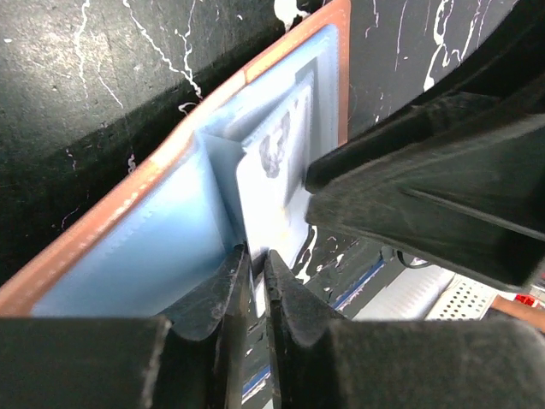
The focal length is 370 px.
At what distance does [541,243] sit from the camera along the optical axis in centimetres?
11.8

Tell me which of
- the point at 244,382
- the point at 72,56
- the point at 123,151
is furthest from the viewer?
the point at 244,382

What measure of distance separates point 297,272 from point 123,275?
13.6 cm

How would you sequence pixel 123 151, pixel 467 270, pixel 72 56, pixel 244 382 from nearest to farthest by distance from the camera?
pixel 72 56
pixel 123 151
pixel 467 270
pixel 244 382

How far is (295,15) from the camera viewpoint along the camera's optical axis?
135 mm

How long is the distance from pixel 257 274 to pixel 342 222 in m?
0.039

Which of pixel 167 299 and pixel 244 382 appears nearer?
pixel 167 299

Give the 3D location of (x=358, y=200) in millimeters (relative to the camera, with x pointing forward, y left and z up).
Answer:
(132, -30, 1)

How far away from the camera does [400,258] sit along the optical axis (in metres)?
0.363

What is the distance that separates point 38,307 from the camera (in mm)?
100

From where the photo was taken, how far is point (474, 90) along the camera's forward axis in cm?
13.9

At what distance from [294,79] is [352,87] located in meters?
0.056

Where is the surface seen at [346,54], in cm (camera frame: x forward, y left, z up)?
(16.5, -3.3, 6.7)

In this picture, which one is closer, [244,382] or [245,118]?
[245,118]

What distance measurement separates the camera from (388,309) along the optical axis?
489 mm

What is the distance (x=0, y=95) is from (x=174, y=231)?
0.061 meters

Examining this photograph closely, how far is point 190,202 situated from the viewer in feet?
0.406

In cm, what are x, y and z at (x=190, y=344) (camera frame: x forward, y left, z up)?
(4.7, 1.1, -1.8)

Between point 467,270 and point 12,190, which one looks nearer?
point 12,190

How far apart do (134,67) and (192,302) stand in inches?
2.56

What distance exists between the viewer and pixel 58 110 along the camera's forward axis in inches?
3.58

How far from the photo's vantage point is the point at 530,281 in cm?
12.3
